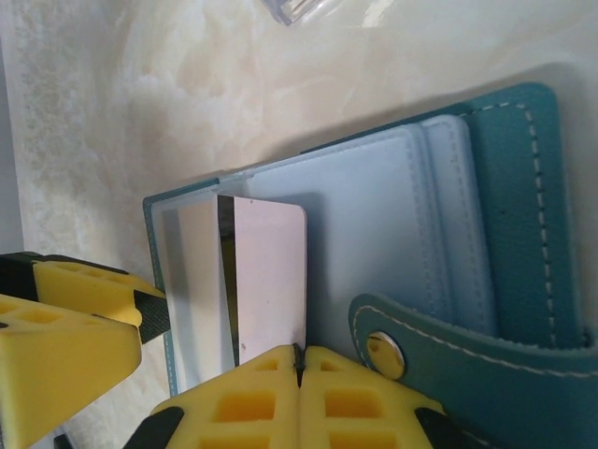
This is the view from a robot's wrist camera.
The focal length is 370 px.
**Guess how far the card holder at (505, 187) is from the lens. Roughly is fine. Answer in a sentence.**
The scene depth at the card holder at (505, 187) is 63 mm.

**Please tell me the depth of pixel (274, 344) as seen from the camera. Roughly is fine. Answer in a sentence.**
In camera coordinates, pixel (274, 344) has a depth of 103 mm.

**Report the depth value at the whitish credit card at (266, 271). Roughly is fine. Answer in a sentence.**
The whitish credit card at (266, 271) sits 101 mm from the camera.

**Is it more than 50 mm from the camera to pixel (408, 224)?**
Yes.

